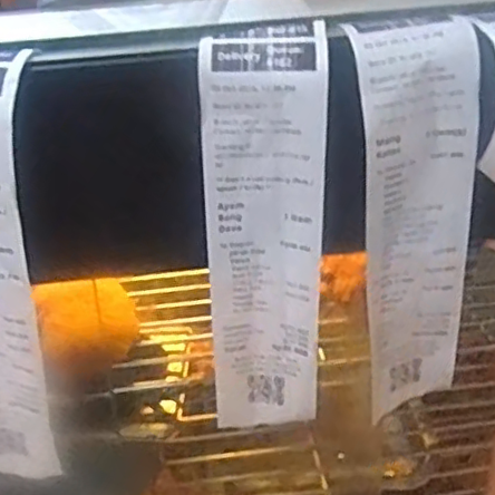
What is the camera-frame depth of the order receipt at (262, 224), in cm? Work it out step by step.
Opposite edges: (269, 25), (287, 423)
True span parallel to the image plane ≈ 20.1 cm
Span in pixels = sqrt((287 - 269)^2 + (423 - 25)^2) = 398 px
Focal length ≈ 660 px
Distance = focal length * true span / span in pixels = 660 * 20.1 / 398 = 33.3 cm
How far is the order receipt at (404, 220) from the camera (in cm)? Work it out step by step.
Opposite edges: (414, 22), (439, 390)
True span parallel to the image plane ≈ 18.6 cm
Span in pixels = sqrt((439 - 414)^2 + (390 - 22)^2) = 369 px
Distance = focal length * true span / span in pixels = 660 * 18.6 / 369 = 33.3 cm
